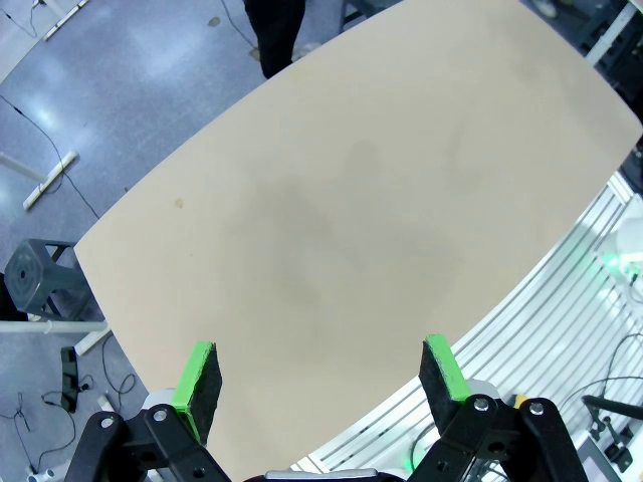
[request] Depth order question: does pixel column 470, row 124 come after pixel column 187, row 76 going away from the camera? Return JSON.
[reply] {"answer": false}
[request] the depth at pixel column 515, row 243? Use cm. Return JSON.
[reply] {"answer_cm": 57.3}
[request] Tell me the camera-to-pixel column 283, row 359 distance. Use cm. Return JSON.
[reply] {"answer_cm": 57.7}
